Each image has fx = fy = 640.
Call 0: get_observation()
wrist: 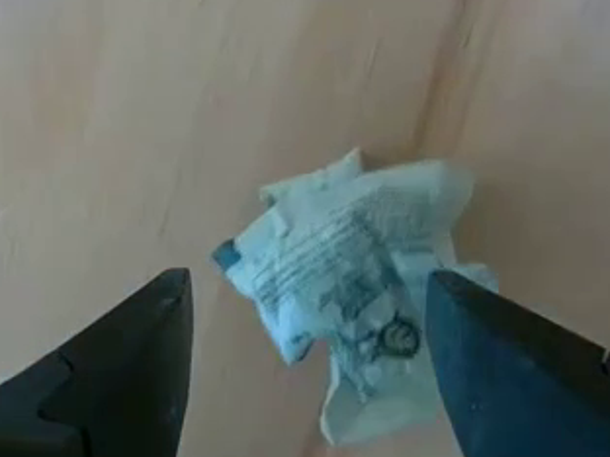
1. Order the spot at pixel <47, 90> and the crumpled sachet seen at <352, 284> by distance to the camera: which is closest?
crumpled sachet seen at <352, 284>
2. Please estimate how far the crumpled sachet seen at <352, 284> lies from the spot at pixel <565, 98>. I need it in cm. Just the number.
5.4
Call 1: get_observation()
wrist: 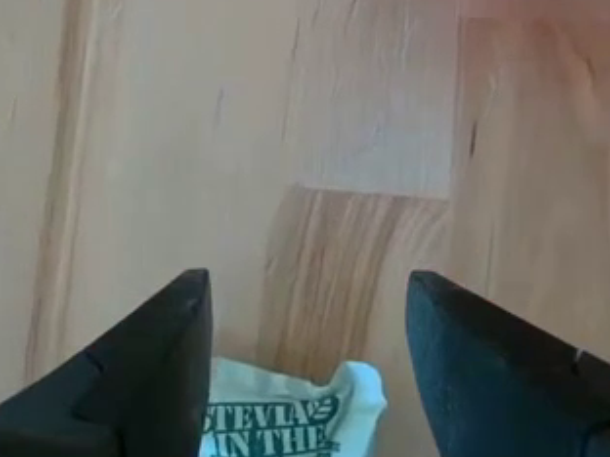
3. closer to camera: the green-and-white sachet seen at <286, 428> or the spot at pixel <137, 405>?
spot at pixel <137, 405>
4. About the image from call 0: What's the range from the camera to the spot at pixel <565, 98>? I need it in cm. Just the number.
12.3
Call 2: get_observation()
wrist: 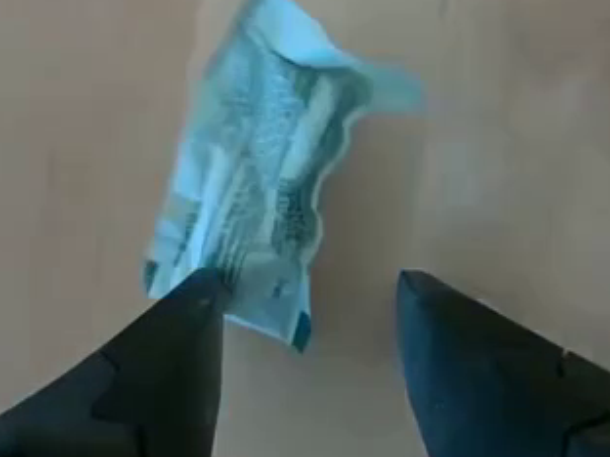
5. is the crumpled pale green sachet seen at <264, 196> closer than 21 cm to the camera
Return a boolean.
True
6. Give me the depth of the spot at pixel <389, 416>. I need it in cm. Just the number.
11.7
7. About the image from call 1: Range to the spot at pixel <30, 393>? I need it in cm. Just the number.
6.4
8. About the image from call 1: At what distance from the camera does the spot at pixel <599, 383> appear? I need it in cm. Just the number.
7.0
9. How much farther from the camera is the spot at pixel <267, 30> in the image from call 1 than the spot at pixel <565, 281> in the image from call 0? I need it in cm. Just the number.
3.6
